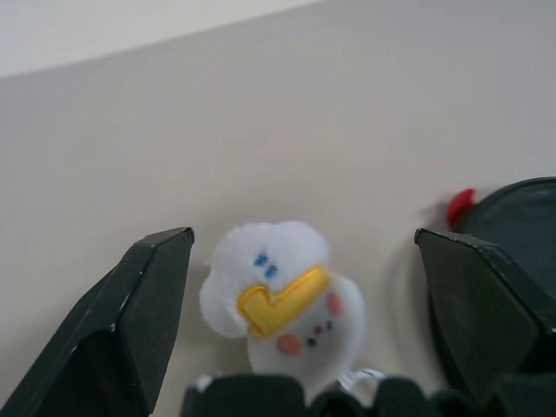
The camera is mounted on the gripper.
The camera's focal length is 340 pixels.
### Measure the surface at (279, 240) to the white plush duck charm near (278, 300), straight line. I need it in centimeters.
approx. 2.2 cm

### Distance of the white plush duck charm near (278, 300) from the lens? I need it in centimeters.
approx. 12.1 cm

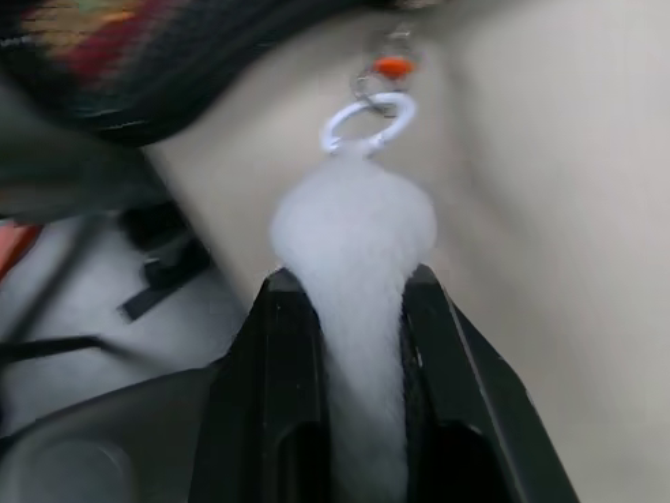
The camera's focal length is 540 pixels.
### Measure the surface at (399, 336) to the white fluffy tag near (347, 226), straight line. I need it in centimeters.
approx. 1.8 cm

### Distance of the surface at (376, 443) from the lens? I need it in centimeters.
approx. 6.8 cm

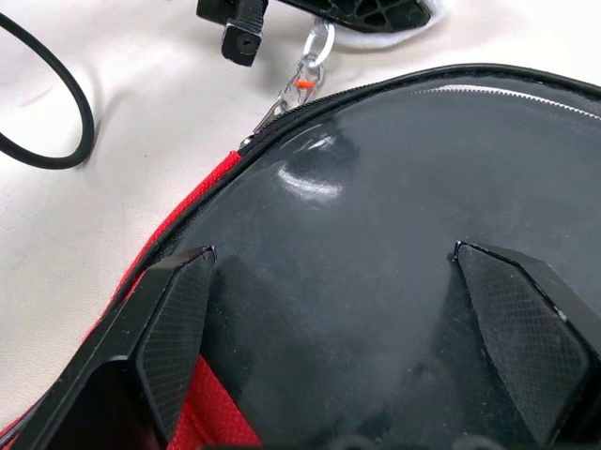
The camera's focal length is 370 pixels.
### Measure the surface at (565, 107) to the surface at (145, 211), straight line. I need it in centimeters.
approx. 15.7 cm

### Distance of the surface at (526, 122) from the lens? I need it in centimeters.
approx. 12.5 cm

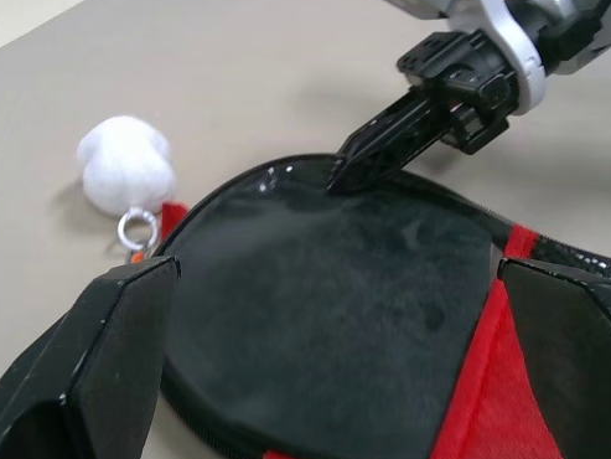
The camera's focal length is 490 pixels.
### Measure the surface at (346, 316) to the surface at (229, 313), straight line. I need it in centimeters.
approx. 5.4 cm

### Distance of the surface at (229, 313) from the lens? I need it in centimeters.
approx. 22.7 cm

